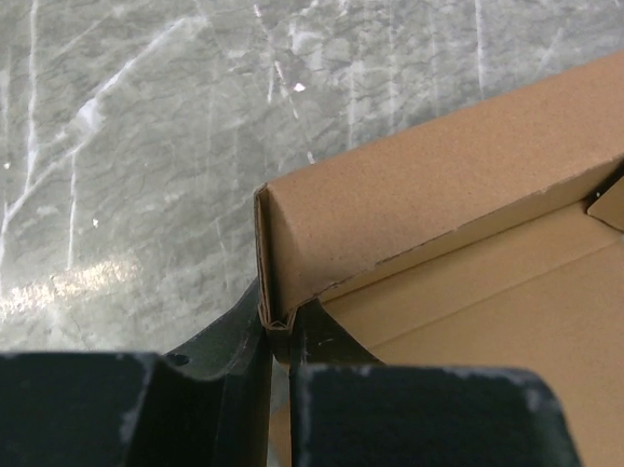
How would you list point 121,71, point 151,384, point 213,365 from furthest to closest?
point 121,71 > point 213,365 > point 151,384

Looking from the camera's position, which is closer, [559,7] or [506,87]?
[506,87]

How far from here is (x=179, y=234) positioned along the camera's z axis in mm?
223

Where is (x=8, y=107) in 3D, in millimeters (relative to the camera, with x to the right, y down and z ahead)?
(-154, -64, 209)

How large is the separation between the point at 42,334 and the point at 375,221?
0.585 ft

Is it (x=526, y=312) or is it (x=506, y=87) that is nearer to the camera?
(x=526, y=312)

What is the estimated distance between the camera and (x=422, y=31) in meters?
0.304

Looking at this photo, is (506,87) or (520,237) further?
(506,87)

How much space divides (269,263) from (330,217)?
0.86 inches

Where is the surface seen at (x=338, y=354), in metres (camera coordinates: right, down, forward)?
(0.005, 0.023, 0.080)

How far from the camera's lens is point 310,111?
262mm

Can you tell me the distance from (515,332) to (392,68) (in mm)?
185

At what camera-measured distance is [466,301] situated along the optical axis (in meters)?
0.223

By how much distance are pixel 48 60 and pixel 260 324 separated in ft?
0.687

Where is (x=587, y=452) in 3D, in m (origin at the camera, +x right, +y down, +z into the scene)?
(0.135, 0.107, 0.207)

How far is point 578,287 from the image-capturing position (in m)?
0.231

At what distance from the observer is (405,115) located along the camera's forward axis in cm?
28.4

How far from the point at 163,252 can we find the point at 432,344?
0.146 metres

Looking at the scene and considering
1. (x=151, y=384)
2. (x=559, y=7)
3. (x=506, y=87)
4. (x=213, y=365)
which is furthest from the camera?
(x=559, y=7)

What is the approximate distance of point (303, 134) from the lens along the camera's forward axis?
25.7 centimetres

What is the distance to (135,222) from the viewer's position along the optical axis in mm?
217

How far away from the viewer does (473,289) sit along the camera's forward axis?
0.226m
